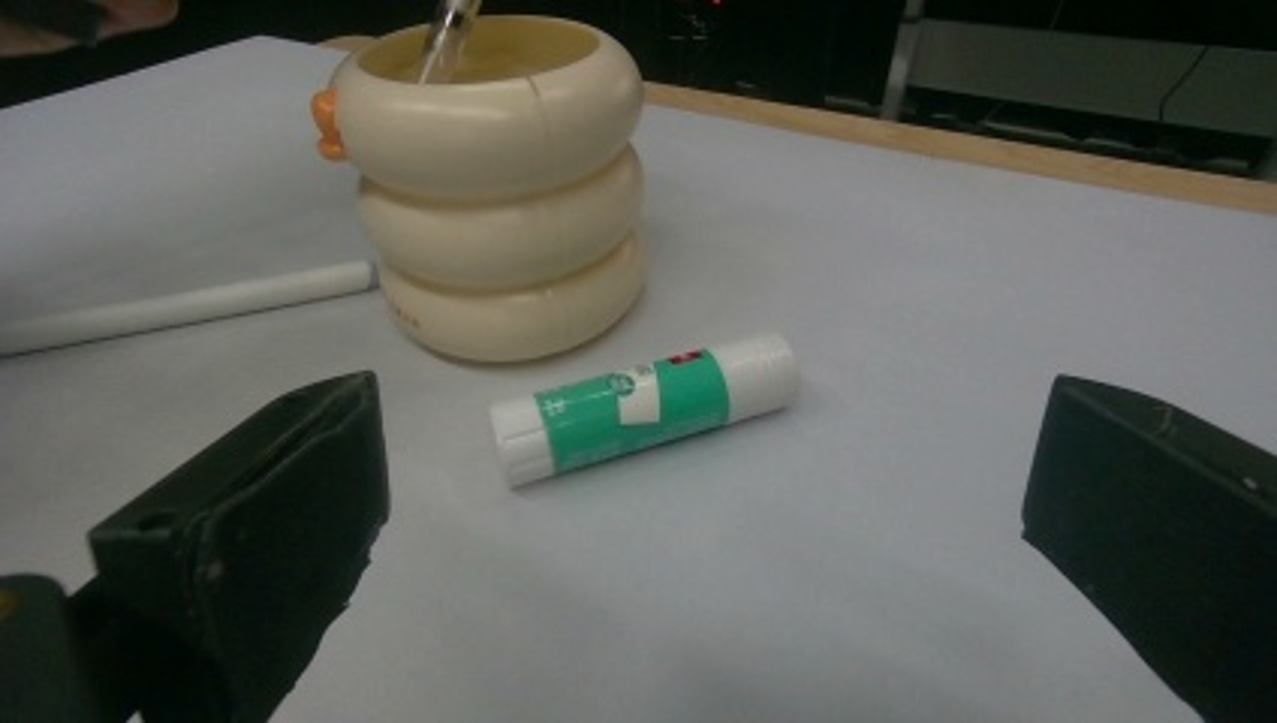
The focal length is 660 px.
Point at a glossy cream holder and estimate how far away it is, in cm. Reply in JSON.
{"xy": [495, 158], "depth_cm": 18.4}
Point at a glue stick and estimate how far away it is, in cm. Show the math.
Location: (573, 426)
Opposite edges: (497, 447), (797, 366)
Apparent span = √((797 − 497)² + (447 − 366)²) = 311 px
Real span ≈ 9.5 cm
Depth = focal length × real span ÷ apparent span = 660 × 9.5 ÷ 311 = 20.2 cm
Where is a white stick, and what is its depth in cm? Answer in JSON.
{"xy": [85, 323], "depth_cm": 25.4}
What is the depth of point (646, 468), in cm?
20.3
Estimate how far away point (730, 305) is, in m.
0.27
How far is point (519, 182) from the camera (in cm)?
19.2
